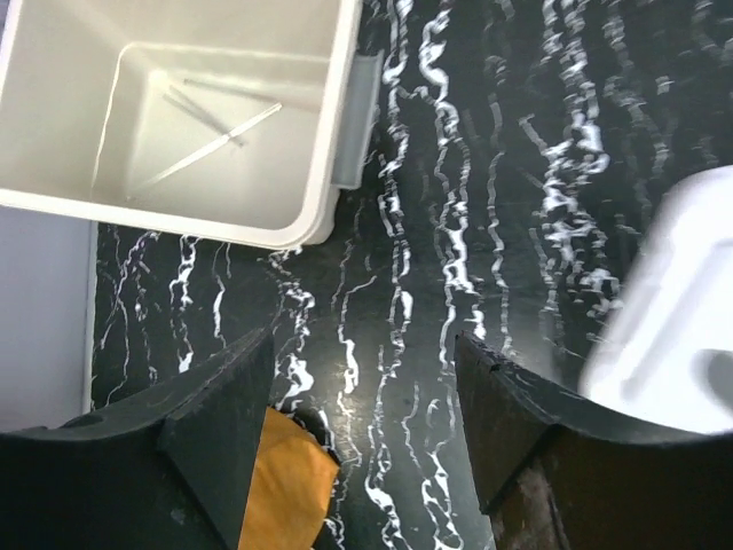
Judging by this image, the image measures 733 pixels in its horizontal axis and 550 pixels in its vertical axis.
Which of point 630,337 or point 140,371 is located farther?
point 140,371

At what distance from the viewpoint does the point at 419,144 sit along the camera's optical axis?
45.3 cm

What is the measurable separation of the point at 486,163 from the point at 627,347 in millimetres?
217

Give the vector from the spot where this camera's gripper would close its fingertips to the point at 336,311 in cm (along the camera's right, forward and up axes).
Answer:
(-3.0, 30.2, -1.3)

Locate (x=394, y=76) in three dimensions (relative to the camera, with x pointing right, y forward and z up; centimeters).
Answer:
(2.7, 46.3, 21.1)

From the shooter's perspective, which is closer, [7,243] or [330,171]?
[330,171]

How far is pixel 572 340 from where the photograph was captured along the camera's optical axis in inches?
16.38

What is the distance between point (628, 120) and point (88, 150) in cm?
53.1

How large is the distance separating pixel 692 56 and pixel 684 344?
0.896ft

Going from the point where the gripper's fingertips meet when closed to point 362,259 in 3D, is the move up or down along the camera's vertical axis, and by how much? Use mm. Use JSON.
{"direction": "up", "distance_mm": 39}

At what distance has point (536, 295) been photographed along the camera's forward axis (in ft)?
1.39

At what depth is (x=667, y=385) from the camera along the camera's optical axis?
39.9cm

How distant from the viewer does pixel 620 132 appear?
0.42 metres

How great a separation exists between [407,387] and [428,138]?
0.25 metres

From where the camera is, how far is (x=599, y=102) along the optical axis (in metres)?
0.43

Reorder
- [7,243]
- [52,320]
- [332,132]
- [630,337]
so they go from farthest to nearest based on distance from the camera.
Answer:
1. [52,320]
2. [7,243]
3. [630,337]
4. [332,132]

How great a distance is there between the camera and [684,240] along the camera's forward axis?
403 millimetres

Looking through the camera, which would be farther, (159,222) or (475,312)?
(475,312)

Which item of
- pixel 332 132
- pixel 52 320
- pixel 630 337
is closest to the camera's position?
pixel 332 132

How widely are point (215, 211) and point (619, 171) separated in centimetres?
40.7

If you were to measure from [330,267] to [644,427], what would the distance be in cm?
39.6

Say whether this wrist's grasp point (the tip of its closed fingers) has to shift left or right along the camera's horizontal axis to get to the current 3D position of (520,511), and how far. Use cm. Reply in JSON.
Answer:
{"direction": "right", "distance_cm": 3.1}

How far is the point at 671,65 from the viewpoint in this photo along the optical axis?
1.390 feet

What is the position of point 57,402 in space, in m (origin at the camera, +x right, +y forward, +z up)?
(-0.332, 0.472, -0.132)

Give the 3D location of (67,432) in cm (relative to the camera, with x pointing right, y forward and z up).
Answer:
(-4.3, 6.2, -2.2)

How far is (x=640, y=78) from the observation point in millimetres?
427

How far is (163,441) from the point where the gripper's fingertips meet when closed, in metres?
0.09
